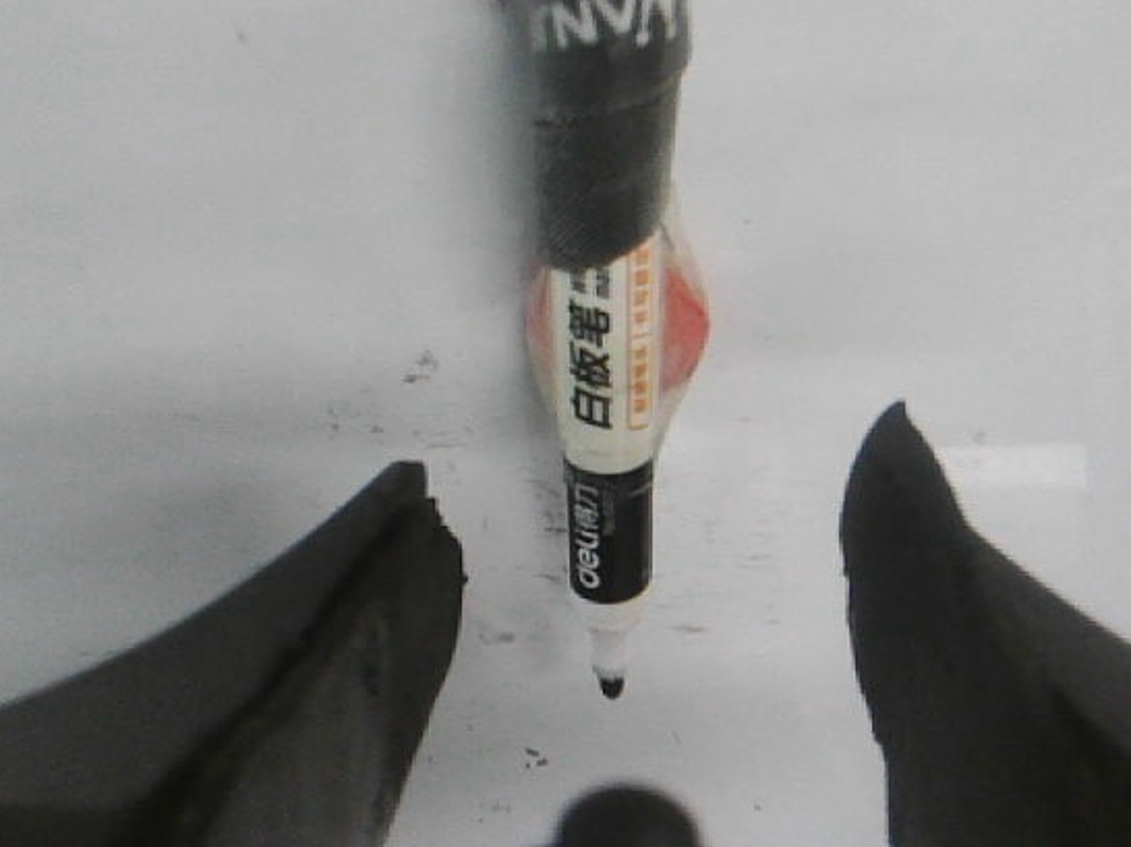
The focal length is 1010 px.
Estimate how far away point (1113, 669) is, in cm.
7.5
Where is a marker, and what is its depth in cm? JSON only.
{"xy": [618, 309], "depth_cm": 14.3}
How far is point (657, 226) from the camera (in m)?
0.141
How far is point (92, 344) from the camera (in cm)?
17.4
